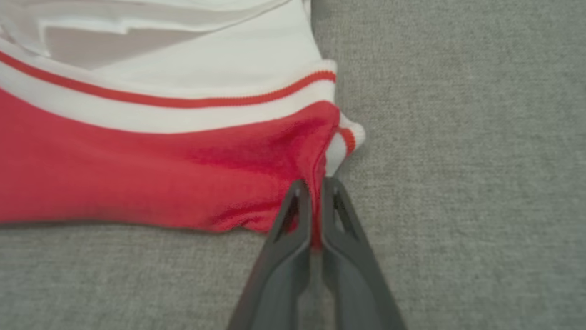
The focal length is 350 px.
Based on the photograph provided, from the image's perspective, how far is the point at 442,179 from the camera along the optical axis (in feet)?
0.34

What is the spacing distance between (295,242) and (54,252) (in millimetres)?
80

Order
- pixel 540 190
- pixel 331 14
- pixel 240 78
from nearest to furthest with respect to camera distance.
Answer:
pixel 540 190, pixel 240 78, pixel 331 14

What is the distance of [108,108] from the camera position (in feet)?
0.40

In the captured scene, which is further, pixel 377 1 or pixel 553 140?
pixel 377 1

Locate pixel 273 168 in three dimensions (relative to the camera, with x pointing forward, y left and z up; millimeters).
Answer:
(106, 6, -1)

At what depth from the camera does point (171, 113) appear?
0.12m

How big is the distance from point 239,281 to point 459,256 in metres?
0.06

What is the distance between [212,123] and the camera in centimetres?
11.2

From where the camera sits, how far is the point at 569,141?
4.15 inches

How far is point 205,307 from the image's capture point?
0.305 ft

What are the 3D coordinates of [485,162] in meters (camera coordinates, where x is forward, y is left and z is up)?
(0.105, -0.059, 0.001)

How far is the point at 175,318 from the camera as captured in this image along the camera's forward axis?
0.09 meters

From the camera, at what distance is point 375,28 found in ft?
0.48

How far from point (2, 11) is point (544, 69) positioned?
0.656 feet

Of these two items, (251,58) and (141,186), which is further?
(251,58)

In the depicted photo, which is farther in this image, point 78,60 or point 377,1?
point 377,1

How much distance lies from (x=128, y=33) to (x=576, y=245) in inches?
6.36

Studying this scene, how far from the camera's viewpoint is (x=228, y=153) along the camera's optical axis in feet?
0.35

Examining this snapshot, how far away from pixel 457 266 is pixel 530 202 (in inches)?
1.17

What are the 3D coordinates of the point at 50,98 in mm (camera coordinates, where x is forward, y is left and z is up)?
(124, 85, 23)

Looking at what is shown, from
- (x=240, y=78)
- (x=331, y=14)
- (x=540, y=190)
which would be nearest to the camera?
(x=540, y=190)

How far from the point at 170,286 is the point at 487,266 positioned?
0.08 metres
